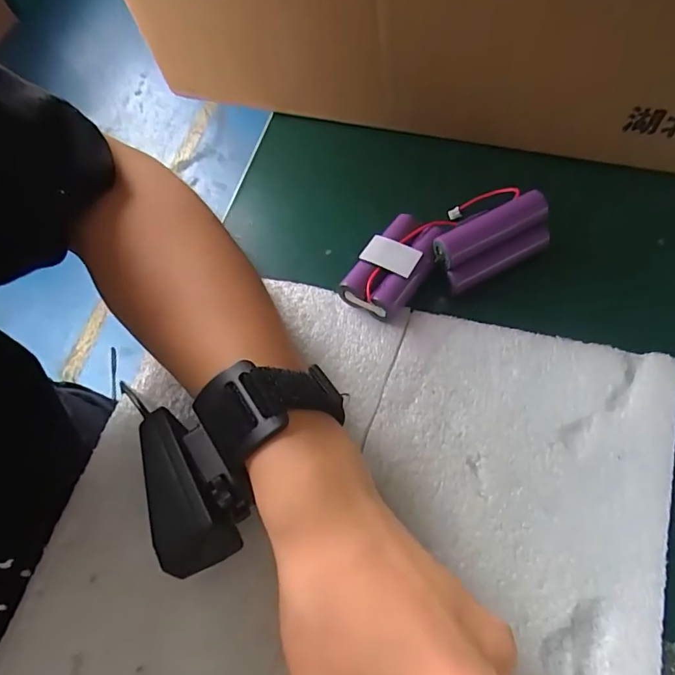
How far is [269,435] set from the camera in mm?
177

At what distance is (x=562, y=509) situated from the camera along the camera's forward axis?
20.7 cm

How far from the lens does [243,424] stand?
17.8 cm

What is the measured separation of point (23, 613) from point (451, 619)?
0.197 meters

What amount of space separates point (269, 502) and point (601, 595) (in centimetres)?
15.2

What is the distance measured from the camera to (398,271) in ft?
0.840

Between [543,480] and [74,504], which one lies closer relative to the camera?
[543,480]

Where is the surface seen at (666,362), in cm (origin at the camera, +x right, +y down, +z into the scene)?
(16.5, 1.3, 22.0)

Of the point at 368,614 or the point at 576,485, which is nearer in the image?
the point at 368,614

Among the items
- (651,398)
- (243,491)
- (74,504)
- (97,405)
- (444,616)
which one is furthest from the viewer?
(97,405)

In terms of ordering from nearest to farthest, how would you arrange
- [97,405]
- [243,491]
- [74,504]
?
1. [243,491]
2. [74,504]
3. [97,405]

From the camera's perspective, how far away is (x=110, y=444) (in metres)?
0.253

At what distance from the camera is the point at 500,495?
0.215 meters

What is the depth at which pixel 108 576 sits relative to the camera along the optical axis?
224mm

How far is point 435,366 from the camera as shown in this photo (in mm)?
245

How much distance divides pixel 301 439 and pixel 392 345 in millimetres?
93

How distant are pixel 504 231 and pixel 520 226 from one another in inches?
0.40

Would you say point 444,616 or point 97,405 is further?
point 97,405

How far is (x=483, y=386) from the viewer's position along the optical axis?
0.237 metres

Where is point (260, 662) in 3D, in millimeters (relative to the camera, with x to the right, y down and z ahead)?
(-33, 143, 201)

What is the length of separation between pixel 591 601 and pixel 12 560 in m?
0.273

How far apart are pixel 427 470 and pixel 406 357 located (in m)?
0.061

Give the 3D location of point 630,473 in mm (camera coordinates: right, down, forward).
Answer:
(139, 65, 207)
